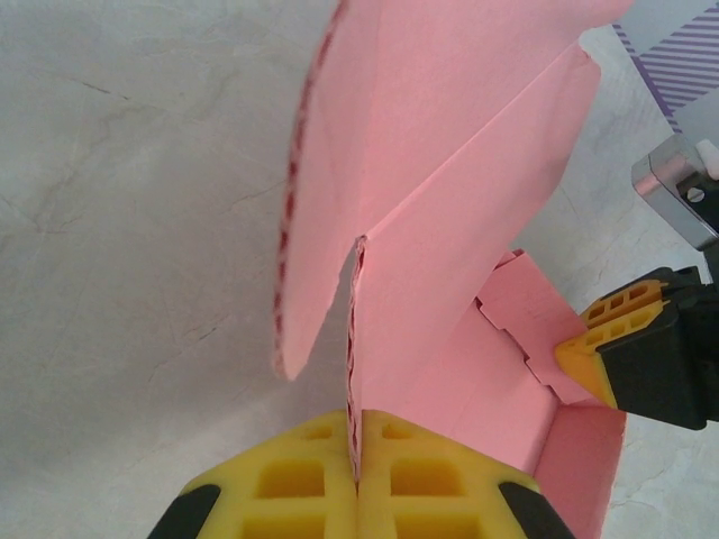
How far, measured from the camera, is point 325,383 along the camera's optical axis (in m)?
0.196

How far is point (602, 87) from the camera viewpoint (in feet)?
1.507

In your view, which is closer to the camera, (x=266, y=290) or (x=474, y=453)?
(x=474, y=453)

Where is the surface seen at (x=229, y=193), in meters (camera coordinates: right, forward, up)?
(-0.057, 0.202, 0.035)

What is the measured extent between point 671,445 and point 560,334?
0.166m

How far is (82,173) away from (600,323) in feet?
0.839

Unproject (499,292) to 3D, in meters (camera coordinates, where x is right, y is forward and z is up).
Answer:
(0.080, 0.240, -0.012)

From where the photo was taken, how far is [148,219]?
180mm

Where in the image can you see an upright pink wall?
(357, 372)

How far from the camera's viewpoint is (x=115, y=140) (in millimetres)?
183

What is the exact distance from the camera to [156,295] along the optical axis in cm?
17.2

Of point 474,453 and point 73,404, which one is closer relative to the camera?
point 474,453

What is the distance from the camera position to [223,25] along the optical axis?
0.758 feet

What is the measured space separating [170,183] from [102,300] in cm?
5.7

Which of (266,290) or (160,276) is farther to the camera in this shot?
(266,290)

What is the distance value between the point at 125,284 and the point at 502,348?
0.199 metres

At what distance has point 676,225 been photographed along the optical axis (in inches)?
7.06

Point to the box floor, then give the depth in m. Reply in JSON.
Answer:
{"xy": [472, 393], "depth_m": 0.234}

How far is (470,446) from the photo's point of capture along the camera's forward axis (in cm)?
22.2
